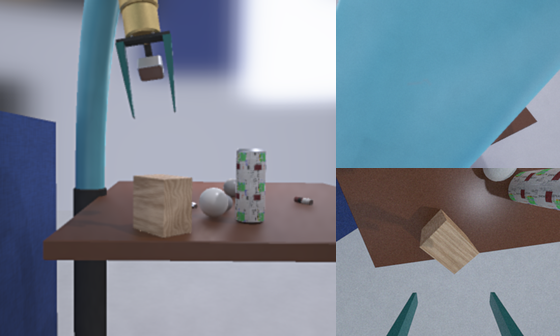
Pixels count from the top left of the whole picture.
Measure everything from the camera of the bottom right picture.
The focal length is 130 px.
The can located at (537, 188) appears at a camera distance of 18.7 cm.
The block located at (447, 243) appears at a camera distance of 19.8 cm.
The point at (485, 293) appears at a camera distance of 158.1 cm.
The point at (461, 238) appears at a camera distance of 19.8 cm.
